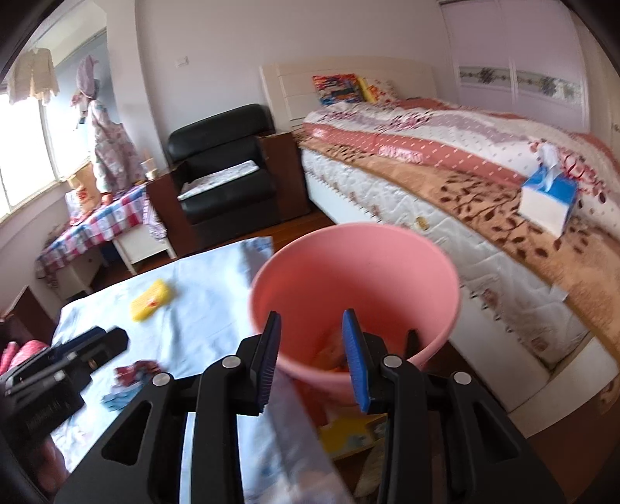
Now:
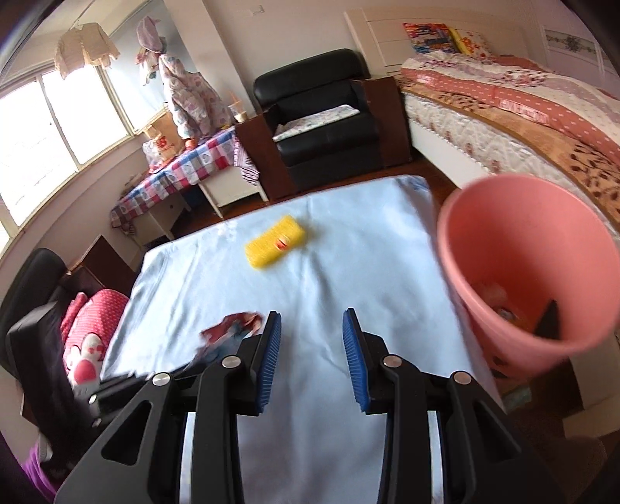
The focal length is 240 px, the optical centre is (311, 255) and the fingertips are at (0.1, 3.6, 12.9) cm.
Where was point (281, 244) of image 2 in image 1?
[152, 303]
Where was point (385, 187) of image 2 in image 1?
[231, 251]
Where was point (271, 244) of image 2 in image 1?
[145, 302]
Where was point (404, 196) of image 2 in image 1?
[243, 258]
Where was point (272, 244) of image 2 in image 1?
[146, 303]
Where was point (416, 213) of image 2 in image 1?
[247, 273]
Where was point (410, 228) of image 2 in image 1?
[240, 286]
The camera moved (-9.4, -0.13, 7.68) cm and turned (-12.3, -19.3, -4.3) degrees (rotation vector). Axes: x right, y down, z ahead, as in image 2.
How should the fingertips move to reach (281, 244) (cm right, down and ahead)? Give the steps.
In image 1: (152, 303)
Lens distortion: too large to triangulate
Estimated depth ≈ 29.2 cm
Right of the camera = (x − centre x) × depth ÷ focal length = (281 − 311) × 29.2 ÷ 240 = -3.6 cm
Down from the camera = (y − centre y) × depth ÷ focal length = (244 − 255) × 29.2 ÷ 240 = -1.3 cm
Offset = (right, down, depth) − fingertips = (-3.6, -1.3, 29.2) − (0.1, 3.6, 12.9) = (-3.7, -4.9, 16.3) cm
Between the fingers? no
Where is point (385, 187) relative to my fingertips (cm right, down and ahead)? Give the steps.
In image 1: (231, 251)
Lens distortion: too large to triangulate
Estimated depth ≈ 30.0 cm
Right of the camera ≈ 9.9 cm
Down from the camera ≈ -9.1 cm
Offset = (right, down, depth) − fingertips = (9.9, -9.1, 30.0) − (0.1, 3.6, 12.9) = (9.8, -12.7, 17.1) cm
Between the fingers? no
